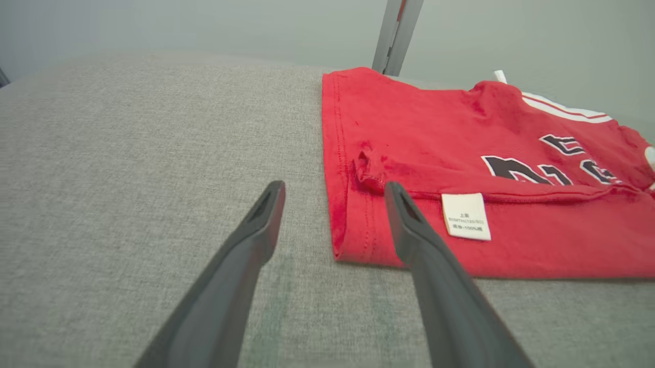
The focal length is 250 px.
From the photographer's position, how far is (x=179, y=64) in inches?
11.48

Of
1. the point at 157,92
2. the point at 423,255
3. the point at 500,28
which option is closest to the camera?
the point at 423,255

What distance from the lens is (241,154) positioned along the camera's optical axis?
190 mm

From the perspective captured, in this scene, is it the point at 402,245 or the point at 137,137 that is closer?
the point at 402,245

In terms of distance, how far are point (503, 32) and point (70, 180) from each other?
806 millimetres

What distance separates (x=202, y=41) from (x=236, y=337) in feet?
2.212

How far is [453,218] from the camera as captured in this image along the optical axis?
6.23 inches

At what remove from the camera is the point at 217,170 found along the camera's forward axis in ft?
0.576

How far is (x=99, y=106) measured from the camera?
21.4 centimetres

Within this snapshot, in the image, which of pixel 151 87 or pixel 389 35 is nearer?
pixel 151 87

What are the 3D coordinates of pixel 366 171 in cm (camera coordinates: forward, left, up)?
(16.5, -2.6, 0.2)

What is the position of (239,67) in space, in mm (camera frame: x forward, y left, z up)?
(305, 109, 133)

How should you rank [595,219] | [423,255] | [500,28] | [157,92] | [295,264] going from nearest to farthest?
[423,255] < [295,264] < [595,219] < [157,92] < [500,28]

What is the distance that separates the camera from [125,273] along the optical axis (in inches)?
4.85

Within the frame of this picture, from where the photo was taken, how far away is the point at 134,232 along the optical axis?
138 millimetres

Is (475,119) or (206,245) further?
(475,119)

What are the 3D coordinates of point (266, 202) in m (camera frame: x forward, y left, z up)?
(0.090, 0.022, -0.010)

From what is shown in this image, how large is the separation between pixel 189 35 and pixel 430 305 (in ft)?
2.297

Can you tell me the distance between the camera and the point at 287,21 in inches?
21.73

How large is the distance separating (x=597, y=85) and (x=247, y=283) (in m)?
1.046

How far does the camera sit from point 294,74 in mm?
308

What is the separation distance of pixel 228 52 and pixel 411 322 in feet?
2.155

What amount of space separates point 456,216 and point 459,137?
0.357ft
